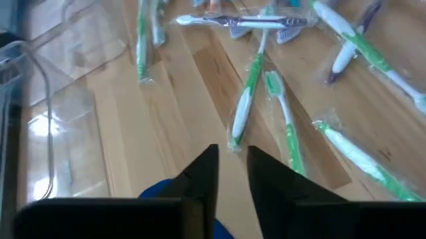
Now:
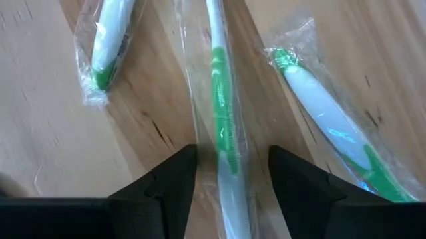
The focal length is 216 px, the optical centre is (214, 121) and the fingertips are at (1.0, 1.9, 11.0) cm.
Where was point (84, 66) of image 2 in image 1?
[229, 135]
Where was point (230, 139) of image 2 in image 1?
[299, 164]
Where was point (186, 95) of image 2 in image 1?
[276, 147]
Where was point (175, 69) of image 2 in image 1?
[269, 135]
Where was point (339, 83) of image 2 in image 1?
[356, 135]
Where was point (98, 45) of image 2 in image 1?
[235, 127]
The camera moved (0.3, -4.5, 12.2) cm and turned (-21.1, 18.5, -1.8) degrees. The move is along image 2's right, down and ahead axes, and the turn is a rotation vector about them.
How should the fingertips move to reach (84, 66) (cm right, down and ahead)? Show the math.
Match in image 1: (229, 135)
Lens distortion: small
Corrected for the turn = (229, 135) rotated by (21.1, -18.5, 1.8) degrees = (157, 51)
Shift in x = 157 - 84 = 73 px
Pixels from centre = 157 - 214 = -57 px
Depth = (focal length · move right - pixels from centre · move ahead) / shift = (216 · 0.3 - (-57) · 12.2) / 73 = (64.8 - (-695.4)) / 73 = 760.2 / 73 = 10.4 cm
Right of the camera = (x - centre x) · depth / focal length = (84 - 214) · 10.4 / 216 = -6.3 cm
Down from the camera = (y - centre y) · depth / focal length = (66 - 121) · 10.4 / 216 = -2.6 cm
From the fingertips = (right, down, depth) - fingertips = (-6.3, -2.6, 10.4) - (1.0, 1.9, 11.0) = (-7.3, -4.5, -0.6) cm
Between the fingers? no
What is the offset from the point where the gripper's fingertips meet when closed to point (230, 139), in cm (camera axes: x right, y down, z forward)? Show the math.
Match in image 1: (299, 164)
Lens distortion: small
Corrected for the turn = (299, 164) rotated by (21.1, -18.5, 1.8) degrees = (224, 84)
Shift in y = 84 - 139 = -55 px
Pixels from centre = 84 - 121 = -37 px
Depth = (focal length · move down - pixels from centre · move ahead) / shift = (216 · (-4.5) - (-37) · 12.2) / (-55) = (-972 - (-451.4)) / (-55) = -520.6 / (-55) = 9.5 cm
Right of the camera = (x - centre x) · depth / focal length = (230 - 214) · 9.5 / 216 = 0.7 cm
Down from the camera = (y - centre y) · depth / focal length = (139 - 121) · 9.5 / 216 = 0.8 cm
From the fingertips = (right, down, depth) - fingertips = (0.7, 0.8, 9.5) - (1.0, 1.9, 11.0) = (-0.3, -1.1, -1.5) cm
Between the fingers? maybe
